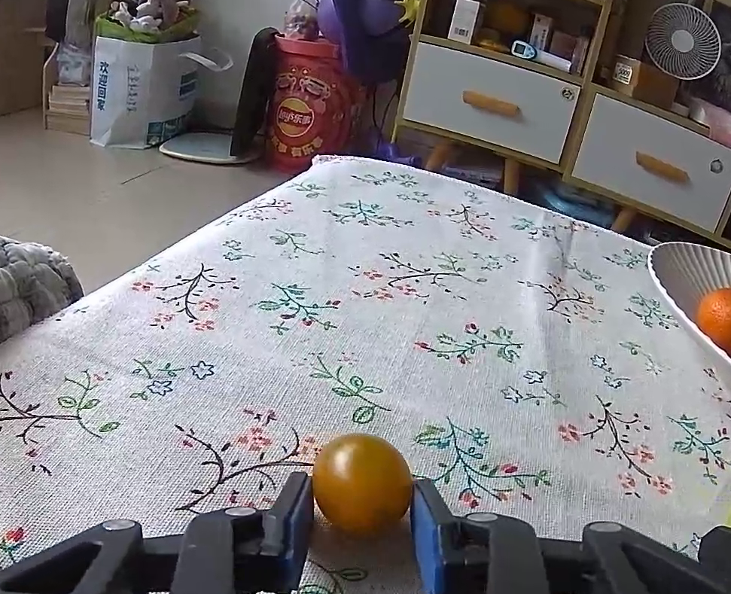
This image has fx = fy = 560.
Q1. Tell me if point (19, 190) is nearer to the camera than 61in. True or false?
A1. true

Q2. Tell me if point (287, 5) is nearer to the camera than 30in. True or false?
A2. false

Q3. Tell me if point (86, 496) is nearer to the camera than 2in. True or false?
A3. false

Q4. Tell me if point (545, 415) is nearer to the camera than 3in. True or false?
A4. false

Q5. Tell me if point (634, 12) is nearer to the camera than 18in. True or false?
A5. false

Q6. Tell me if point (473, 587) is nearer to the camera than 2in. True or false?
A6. false

